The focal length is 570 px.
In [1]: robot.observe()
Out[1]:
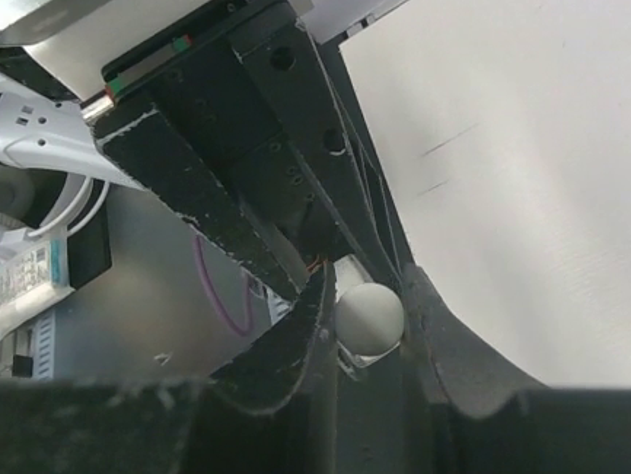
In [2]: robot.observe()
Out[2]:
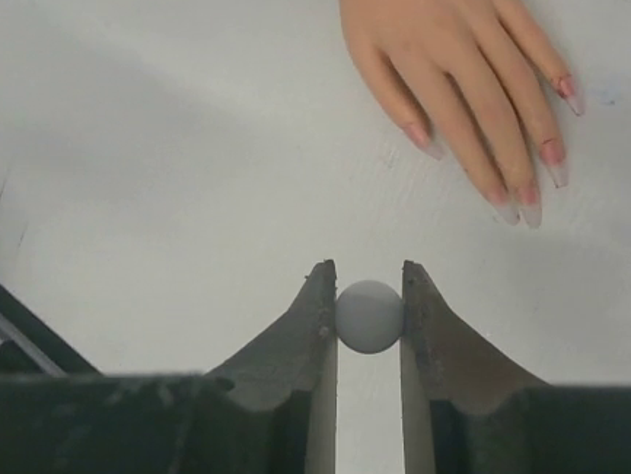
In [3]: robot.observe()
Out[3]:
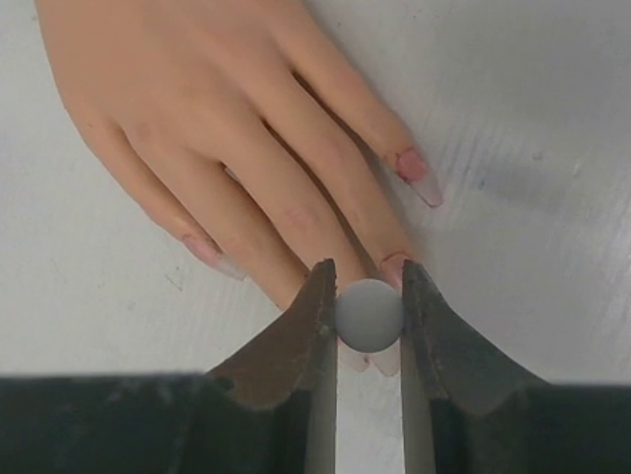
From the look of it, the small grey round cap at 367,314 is 12.3 centimeters from the camera.
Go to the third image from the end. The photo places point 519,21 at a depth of 56.1 centimeters.
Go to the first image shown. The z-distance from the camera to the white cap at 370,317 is 12.4 centimeters.
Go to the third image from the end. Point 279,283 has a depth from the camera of 20.4 centimeters.
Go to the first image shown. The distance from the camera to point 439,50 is 60.7 centimeters.
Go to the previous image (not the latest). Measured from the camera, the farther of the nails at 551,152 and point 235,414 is the nails at 551,152.
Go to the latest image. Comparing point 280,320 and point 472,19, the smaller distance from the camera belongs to point 280,320.
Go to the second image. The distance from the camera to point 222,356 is 37.6 centimeters.
